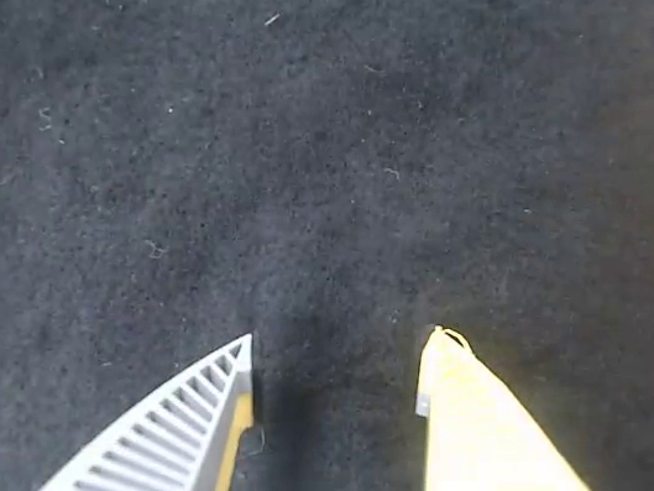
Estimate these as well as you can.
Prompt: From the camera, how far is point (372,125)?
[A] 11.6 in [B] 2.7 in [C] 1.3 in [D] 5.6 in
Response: [D] 5.6 in

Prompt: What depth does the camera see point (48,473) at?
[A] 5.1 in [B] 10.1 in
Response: [A] 5.1 in

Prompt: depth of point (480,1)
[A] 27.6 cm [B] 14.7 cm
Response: [B] 14.7 cm

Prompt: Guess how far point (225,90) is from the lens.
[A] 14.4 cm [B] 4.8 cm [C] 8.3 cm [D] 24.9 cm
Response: [A] 14.4 cm

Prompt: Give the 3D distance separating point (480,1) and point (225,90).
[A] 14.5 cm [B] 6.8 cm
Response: [B] 6.8 cm

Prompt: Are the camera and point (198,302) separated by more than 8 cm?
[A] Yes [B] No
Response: [A] Yes

